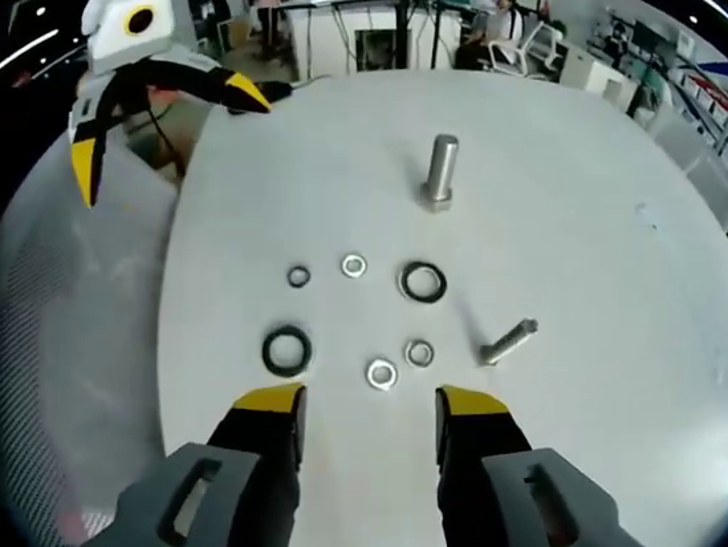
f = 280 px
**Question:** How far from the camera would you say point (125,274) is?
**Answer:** The camera sees point (125,274) at a depth of 18.4 cm.

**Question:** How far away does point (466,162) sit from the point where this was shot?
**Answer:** The camera depth at point (466,162) is 27.3 cm.

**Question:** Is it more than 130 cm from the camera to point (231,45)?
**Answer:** Yes

